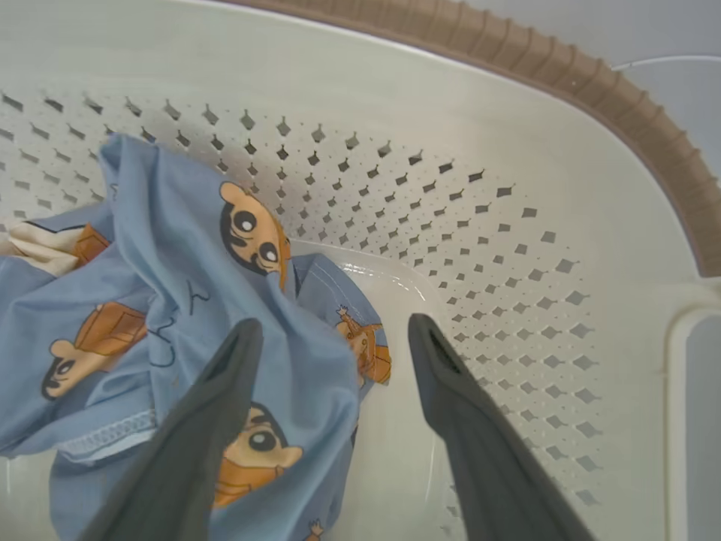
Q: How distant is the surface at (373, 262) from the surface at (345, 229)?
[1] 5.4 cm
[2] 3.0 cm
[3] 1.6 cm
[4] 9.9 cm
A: 2
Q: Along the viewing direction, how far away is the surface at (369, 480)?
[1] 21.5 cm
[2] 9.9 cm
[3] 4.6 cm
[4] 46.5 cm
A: 1
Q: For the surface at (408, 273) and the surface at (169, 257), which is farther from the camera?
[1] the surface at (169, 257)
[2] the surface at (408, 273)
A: 2
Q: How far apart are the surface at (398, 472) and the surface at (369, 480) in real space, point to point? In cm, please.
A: 1.8 cm.
